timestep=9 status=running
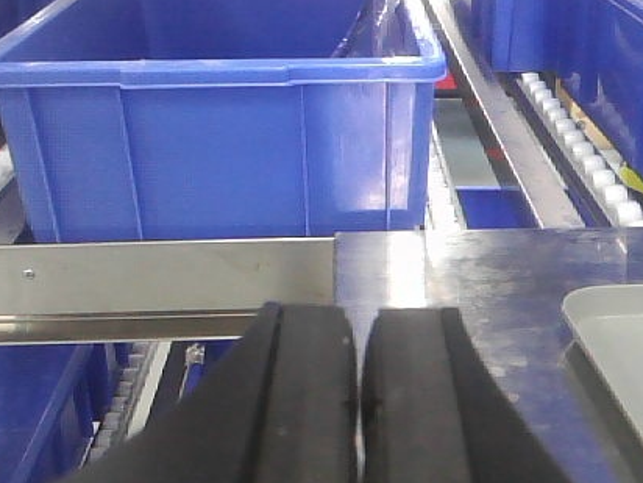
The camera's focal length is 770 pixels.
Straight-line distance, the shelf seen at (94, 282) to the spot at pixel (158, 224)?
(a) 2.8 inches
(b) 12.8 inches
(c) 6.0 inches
a
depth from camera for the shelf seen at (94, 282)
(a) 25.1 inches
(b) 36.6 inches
a
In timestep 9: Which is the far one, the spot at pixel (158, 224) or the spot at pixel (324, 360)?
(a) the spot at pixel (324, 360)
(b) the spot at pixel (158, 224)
b
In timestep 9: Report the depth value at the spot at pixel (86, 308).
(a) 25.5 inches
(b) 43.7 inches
a
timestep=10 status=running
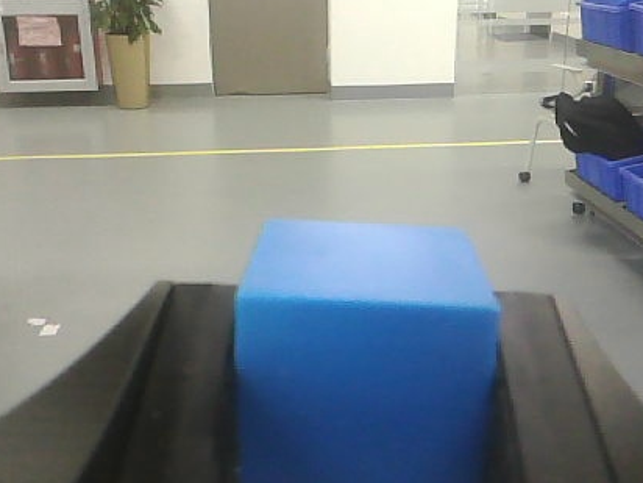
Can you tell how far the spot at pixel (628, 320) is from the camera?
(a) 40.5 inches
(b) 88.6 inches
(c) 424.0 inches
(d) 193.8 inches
b
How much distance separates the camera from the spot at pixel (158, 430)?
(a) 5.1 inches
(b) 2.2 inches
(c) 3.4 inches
c
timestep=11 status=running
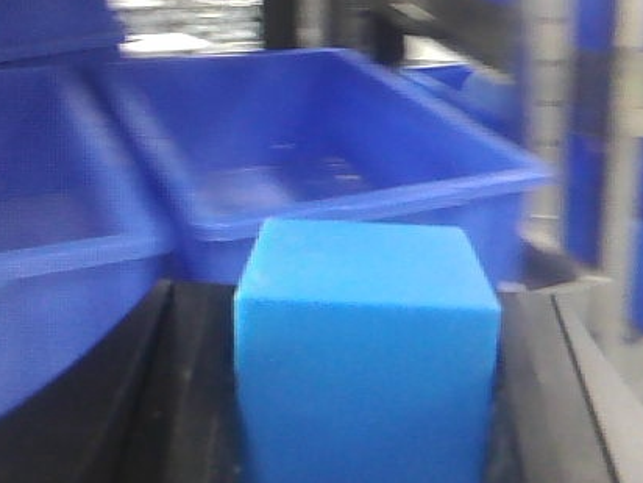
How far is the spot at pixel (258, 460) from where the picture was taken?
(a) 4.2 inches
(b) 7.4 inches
a
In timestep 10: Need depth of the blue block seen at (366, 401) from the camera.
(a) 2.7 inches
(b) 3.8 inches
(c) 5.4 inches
b
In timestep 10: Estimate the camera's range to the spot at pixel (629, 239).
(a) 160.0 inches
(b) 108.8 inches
b
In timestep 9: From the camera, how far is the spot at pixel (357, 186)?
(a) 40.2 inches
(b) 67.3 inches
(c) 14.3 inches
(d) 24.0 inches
d
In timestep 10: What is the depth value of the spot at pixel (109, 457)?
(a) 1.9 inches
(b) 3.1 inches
b
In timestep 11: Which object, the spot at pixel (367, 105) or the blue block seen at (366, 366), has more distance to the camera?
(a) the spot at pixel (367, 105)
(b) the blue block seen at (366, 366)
a
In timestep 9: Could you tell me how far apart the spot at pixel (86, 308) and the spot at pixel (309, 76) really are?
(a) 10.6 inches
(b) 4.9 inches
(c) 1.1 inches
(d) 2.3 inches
a
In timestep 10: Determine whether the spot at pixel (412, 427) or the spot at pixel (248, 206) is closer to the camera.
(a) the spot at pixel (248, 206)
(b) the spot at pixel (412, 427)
b
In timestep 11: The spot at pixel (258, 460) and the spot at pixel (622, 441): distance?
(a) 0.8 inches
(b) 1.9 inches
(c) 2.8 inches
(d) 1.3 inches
b
